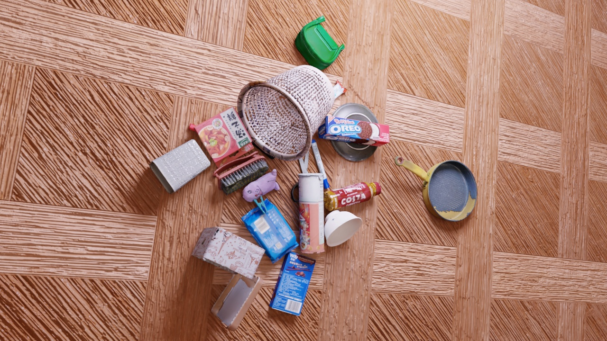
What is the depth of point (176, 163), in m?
1.023
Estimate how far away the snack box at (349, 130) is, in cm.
125.1
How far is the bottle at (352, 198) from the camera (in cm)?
125.9
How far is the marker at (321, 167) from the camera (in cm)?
125.0
